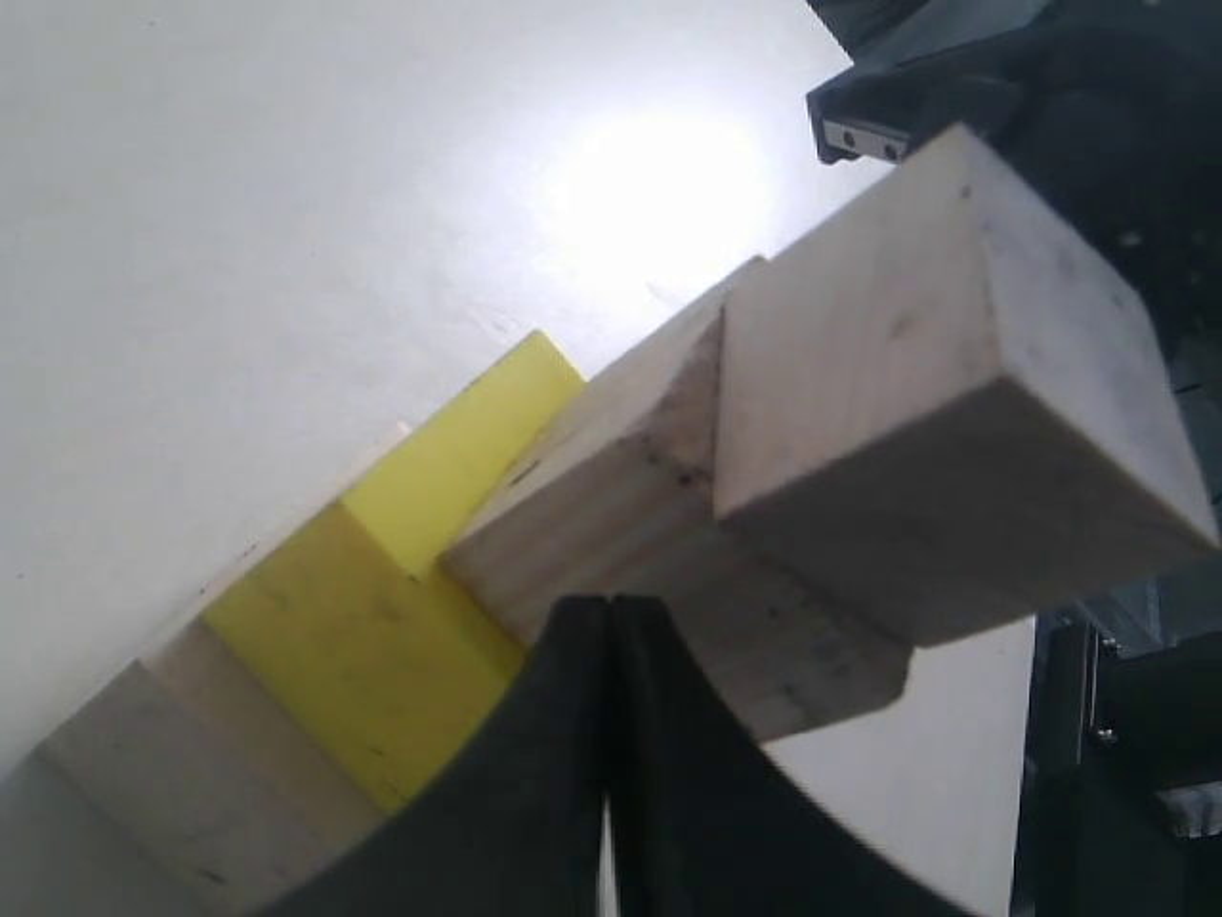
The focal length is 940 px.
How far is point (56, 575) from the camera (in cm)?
23.6
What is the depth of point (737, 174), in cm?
57.7
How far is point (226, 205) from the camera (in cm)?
31.9
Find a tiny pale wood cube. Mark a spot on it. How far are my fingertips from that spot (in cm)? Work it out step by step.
Where the fingertips would meet: pixel (620, 666), depth ≈ 12.0 cm
Tiny pale wood cube: pixel (951, 444), depth ≈ 9.1 cm
Ahead = object depth - fingertip depth = 9.1 - 12.0 = -2.9 cm
Right of the fingertips ≈ 3.2 cm
Down from the fingertips ≈ -2.9 cm
Distance = √(ahead² + right² + down²) = √((-2.9)² + 3.2² + (-2.9)²) = 5.2 cm
